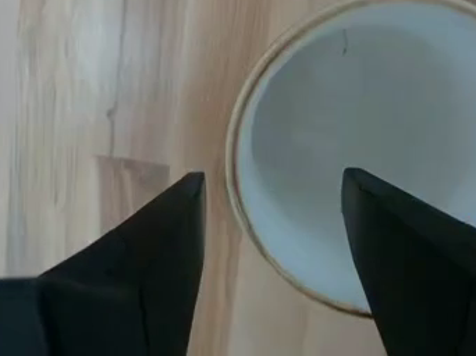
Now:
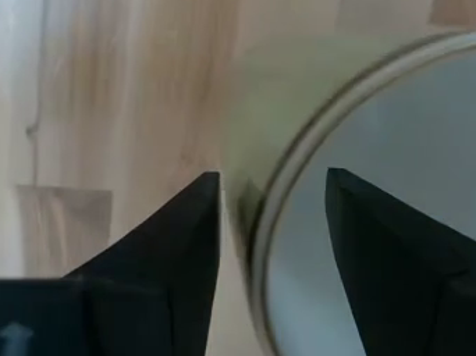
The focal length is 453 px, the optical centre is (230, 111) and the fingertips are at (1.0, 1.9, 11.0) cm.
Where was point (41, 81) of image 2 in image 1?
[119, 74]
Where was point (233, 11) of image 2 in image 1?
[265, 23]
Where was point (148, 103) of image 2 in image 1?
[198, 94]
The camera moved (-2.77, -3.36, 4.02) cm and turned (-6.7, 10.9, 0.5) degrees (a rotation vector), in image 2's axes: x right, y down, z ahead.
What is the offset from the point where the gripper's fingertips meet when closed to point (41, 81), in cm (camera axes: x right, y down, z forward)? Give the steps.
Match in image 1: (119, 74)
Lens distortion: small
With the camera's turn undone = (119, 74) rotated by (6.7, -10.9, -0.5) degrees = (18, 17)
Shift in y = 17 - 81 = -64 px
Pixels from centre = 17 - 111 = -94 px
Depth = (focal length × move down - pixels from centre × move ahead) / shift = (453 × (-3.36) - (-94) × 4.02) / (-64) = (-1522.08 - (-377.88)) / (-64) = -1144.2 / (-64) = 17.9 cm
Right of the camera = (x - centre x) × depth / focal length = (41 - 230) × 17.9 / 453 = -7.5 cm
Down from the camera = (y - centre y) × depth / focal length = (81 - 111) × 17.9 / 453 = -1.2 cm
From the fingertips = (right, down, depth) - fingertips = (-7.5, -1.2, 17.9) - (1.0, 1.9, 11.0) = (-8.5, -3.1, 6.9) cm
Between the fingers? no
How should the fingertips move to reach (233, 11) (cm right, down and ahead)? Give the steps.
Match in image 1: (265, 23)
Lens distortion: small
With the camera's turn undone = (265, 23) rotated by (6.7, -10.9, -0.5) degrees = (177, -34)
Shift in x = 177 - 233 = -56 px
Pixels from centre = 177 - 230 = -53 px
Depth = (focal length × move right - pixels from centre × move ahead) / shift = (453 × (-2.77) - (-53) × 4.02) / (-56) = (-1254.81 - (-213.06)) / (-56) = -1041.75 / (-56) = 18.6 cm
Right of the camera = (x - centre x) × depth / focal length = (233 - 230) × 18.6 / 453 = 0.1 cm
Down from the camera = (y - centre y) × depth / focal length = (11 - 111) × 18.6 / 453 = -4.1 cm
From the fingertips = (right, down, depth) - fingertips = (0.1, -4.1, 18.6) - (1.0, 1.9, 11.0) = (-0.9, -6.0, 7.6) cm
Between the fingers? no
